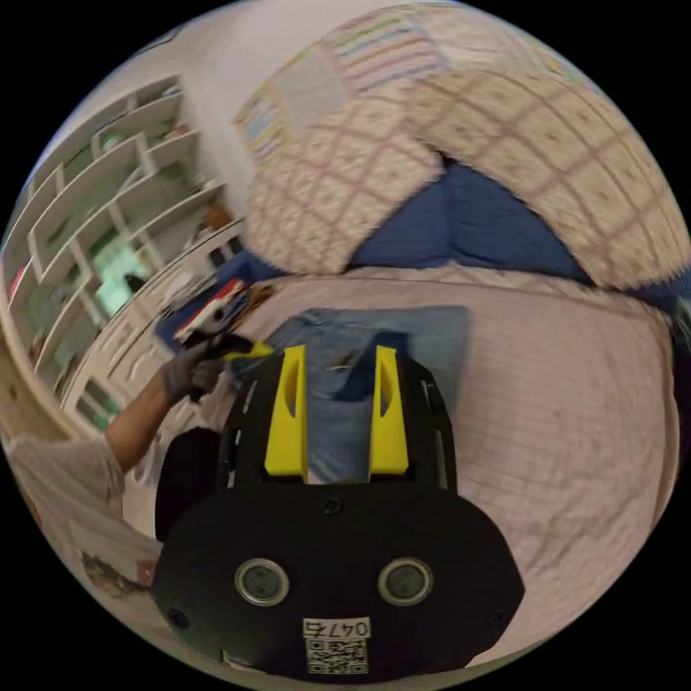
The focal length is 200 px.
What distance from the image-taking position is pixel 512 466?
0.525 feet

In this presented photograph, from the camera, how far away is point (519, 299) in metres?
0.332

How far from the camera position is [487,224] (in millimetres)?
364

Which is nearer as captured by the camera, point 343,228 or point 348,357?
point 348,357

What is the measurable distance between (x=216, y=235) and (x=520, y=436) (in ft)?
6.201

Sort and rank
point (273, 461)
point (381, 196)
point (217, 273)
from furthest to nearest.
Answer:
point (217, 273) → point (381, 196) → point (273, 461)

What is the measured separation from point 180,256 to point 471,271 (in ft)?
5.654

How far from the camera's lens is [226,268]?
3.431 ft

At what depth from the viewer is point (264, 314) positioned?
70.4 cm

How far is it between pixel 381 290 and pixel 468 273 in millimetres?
242

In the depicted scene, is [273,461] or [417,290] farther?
[417,290]

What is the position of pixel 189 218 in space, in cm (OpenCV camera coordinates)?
(-139.1, -116.1, 120.0)

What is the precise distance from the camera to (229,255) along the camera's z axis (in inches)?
52.40

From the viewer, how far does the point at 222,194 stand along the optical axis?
1.184 metres

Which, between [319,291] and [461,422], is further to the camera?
[319,291]

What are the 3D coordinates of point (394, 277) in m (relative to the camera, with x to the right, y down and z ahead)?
(0.133, -0.217, 0.560)

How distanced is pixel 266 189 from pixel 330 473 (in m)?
1.122

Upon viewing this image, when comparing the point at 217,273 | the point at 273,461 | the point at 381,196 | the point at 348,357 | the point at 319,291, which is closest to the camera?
the point at 273,461

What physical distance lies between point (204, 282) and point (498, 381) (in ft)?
4.304

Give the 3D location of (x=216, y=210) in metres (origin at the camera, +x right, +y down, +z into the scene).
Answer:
(-1.107, -1.175, 1.223)

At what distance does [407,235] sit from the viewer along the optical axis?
0.499 m

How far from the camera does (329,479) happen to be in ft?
0.749

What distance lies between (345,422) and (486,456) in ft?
0.619
